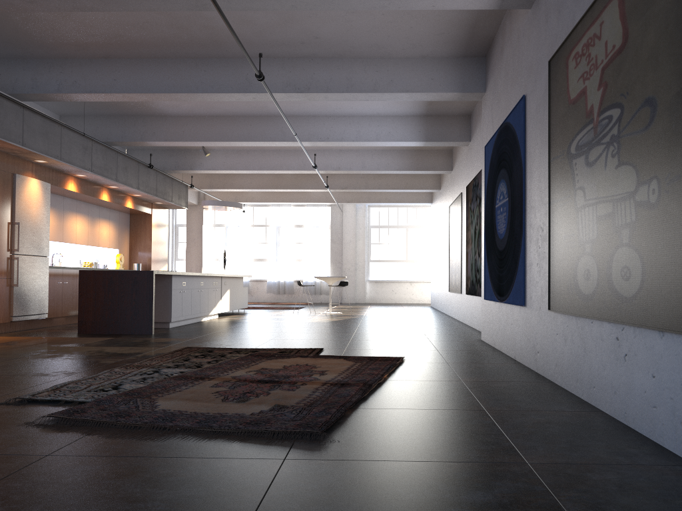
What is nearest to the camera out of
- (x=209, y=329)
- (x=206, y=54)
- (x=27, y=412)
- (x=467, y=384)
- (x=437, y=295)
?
(x=27, y=412)

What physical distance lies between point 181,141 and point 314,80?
13.4 feet

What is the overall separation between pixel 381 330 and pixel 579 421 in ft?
21.4

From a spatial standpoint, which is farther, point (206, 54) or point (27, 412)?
point (206, 54)

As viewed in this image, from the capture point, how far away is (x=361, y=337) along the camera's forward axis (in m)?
8.60

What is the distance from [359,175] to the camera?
17.0m

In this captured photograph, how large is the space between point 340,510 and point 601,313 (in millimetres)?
2371

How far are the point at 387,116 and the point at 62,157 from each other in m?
5.67

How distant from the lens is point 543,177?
5195mm

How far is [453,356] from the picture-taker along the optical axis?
21.3ft

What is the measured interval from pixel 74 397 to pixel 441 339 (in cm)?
536

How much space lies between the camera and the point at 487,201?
796 centimetres

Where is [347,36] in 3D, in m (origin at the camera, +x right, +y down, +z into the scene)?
(-0.24, -2.98, 7.57)

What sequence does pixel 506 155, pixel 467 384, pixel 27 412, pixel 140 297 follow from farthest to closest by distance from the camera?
pixel 140 297 > pixel 506 155 > pixel 467 384 > pixel 27 412

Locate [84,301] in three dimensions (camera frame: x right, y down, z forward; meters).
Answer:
(-4.24, 0.49, 8.90)

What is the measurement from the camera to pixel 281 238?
22.6m

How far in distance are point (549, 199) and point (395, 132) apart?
259 inches

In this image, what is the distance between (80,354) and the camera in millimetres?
6441

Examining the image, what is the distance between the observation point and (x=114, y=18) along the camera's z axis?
23.4 feet

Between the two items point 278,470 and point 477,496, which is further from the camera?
point 278,470

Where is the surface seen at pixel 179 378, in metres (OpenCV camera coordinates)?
(-1.47, 0.87, 4.65)

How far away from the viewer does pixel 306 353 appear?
6.52 metres

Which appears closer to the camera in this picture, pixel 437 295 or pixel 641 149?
pixel 641 149
